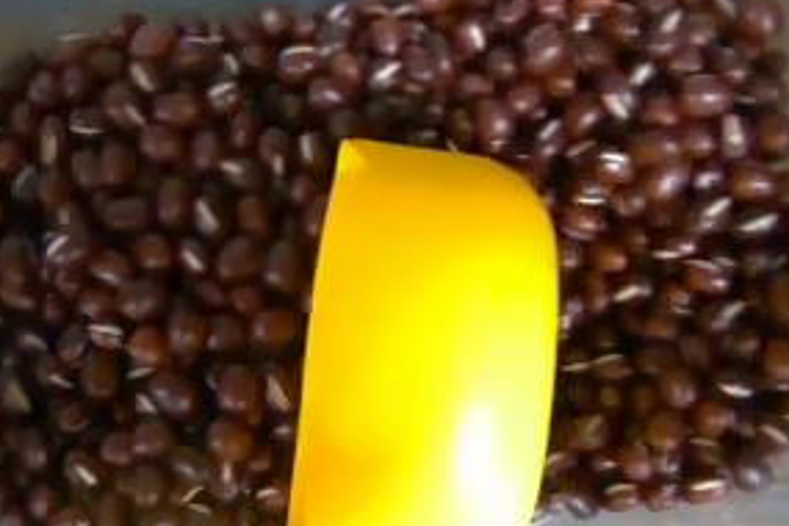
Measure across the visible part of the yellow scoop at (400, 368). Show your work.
Physical size ≈ 3.1 cm
Endpoints: (308, 358), (551, 385)
Apparent size = √((551 − 308)² + (385 − 358)²) = 244 px
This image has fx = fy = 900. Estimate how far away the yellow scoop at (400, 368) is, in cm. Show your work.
Depth = focal length × physical size / apparent size = 900 × 3.1 / 244 = 11.4 cm
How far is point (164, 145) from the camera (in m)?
0.142
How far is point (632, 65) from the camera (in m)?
0.141
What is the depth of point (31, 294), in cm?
13.9
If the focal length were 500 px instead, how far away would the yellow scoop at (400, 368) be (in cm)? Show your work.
Depth = focal length × physical size / apparent size = 500 × 3.1 / 244 = 6.4 cm
